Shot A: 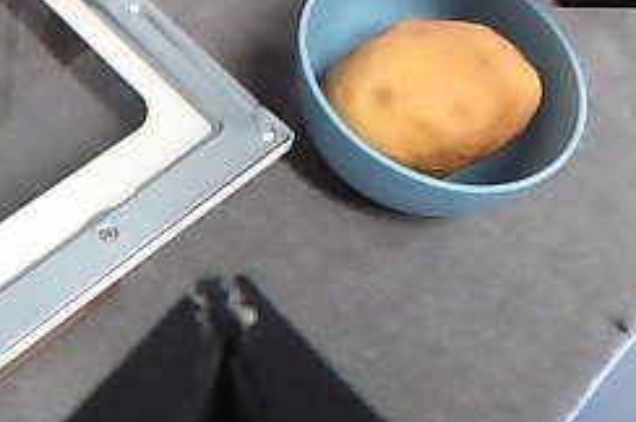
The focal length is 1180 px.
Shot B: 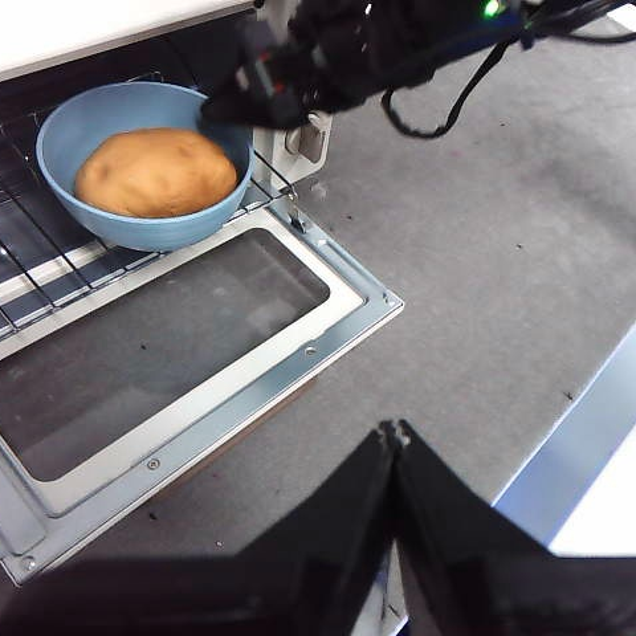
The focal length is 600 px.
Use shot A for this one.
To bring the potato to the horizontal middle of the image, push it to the left.
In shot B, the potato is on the left.
